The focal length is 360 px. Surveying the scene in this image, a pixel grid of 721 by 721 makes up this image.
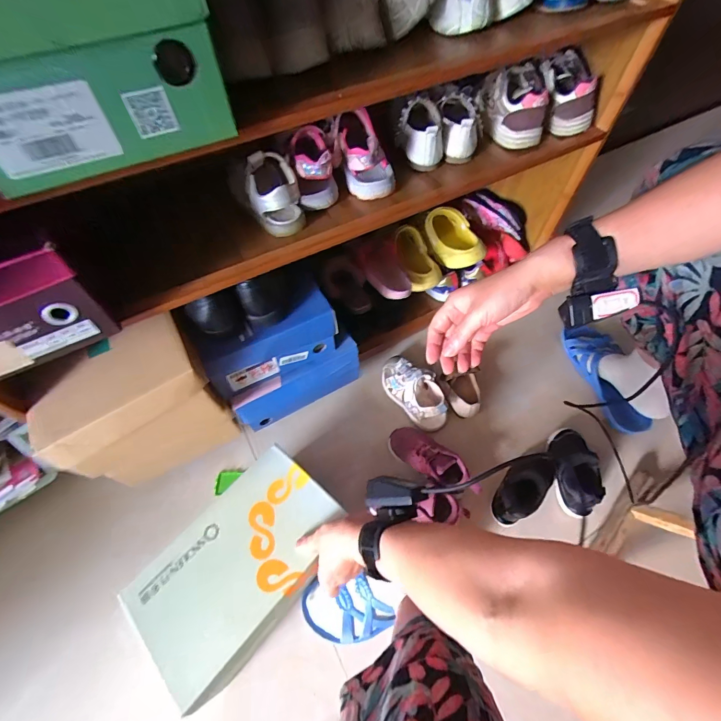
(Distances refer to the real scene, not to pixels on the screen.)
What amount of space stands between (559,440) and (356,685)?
525 mm

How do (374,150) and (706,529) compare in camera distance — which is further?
(374,150)

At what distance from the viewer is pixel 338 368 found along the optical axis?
0.669 metres

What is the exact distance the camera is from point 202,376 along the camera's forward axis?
483 mm

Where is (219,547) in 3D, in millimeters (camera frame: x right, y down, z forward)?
(-209, 278, 538)

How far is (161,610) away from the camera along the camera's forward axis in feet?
1.613

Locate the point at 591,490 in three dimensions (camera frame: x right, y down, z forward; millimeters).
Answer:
(387, 218, 607)

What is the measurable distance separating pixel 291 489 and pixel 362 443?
0.687 ft

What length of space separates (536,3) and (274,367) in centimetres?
63.6

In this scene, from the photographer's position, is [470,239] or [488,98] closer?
[488,98]

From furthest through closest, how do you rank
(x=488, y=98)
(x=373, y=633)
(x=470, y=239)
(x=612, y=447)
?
(x=470, y=239) → (x=612, y=447) → (x=488, y=98) → (x=373, y=633)

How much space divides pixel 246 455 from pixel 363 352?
0.321 metres

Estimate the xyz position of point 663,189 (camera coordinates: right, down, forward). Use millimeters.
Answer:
(279, -158, 334)

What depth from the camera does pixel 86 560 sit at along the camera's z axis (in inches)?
27.14

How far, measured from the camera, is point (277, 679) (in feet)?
1.768

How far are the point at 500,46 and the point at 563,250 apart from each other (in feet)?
1.020

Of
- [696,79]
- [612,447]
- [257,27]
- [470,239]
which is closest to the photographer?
[257,27]

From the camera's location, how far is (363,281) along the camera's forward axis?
0.760 meters

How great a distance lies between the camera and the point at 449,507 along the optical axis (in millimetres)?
612

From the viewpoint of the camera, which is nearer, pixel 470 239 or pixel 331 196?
pixel 331 196

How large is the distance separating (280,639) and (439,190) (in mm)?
730

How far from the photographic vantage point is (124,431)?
18.77 inches

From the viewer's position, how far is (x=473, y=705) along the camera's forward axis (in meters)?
0.284
